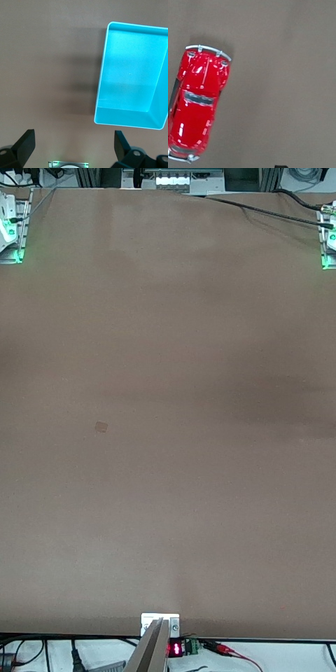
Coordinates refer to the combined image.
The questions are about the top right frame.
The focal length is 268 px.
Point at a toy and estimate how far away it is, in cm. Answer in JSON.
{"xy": [195, 104], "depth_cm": 23.6}
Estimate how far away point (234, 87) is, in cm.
26.7
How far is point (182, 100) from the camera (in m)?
0.234
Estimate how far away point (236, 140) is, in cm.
28.2
